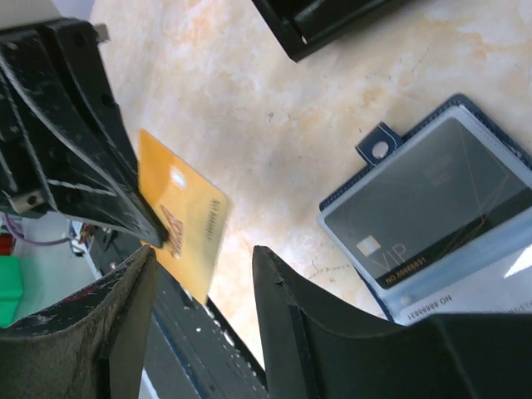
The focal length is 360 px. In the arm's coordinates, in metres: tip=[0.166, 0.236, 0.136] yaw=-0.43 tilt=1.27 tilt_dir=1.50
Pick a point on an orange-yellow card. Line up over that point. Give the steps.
Orange-yellow card: at (189, 204)
Spot straight below the gripper: (213, 252)
Offset right in the image: about -0.003 m
Offset up in the image: about 0.019 m
Image right, in the arm's axes = (cos(yaw), sin(yaw)) = (cos(-0.43), sin(-0.43)) = (0.909, -0.417)
Image up, in the arm's axes = (-sin(yaw), cos(yaw)) = (0.417, 0.909)
Move = offset right * image right + offset up * image up = -0.003 * (0.909, -0.417) + 0.019 * (0.417, 0.909) = (0.005, 0.019) m
Target = tip + move = (0.166, 0.236) + (0.005, 0.019) = (0.171, 0.255) m
Length of the move = sqrt(0.005^2 + 0.019^2) = 0.01965 m
Lined up to begin with (within 0.02 m)? 0.01965 < 0.02, so yes
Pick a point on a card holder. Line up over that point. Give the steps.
Card holder: at (449, 205)
Spot straight below the gripper: (213, 252)
Offset right in the image: about 0.064 m
Offset up in the image: about 0.026 m
Image right, in the arm's axes = (cos(yaw), sin(yaw)) = (cos(-0.43), sin(-0.43)) = (0.909, -0.417)
Image up, in the arm's axes = (-sin(yaw), cos(yaw)) = (0.417, 0.909)
Move = offset right * image right + offset up * image up = 0.064 * (0.909, -0.417) + 0.026 * (0.417, 0.909) = (0.069, -0.003) m
Target = tip + move = (0.166, 0.236) + (0.069, -0.003) = (0.235, 0.233) m
Length of the move = sqrt(0.069^2 + (-0.003)^2) = 0.069 m
Lined up to begin with (within 0.02 m)? 0.069 >= 0.02, so no
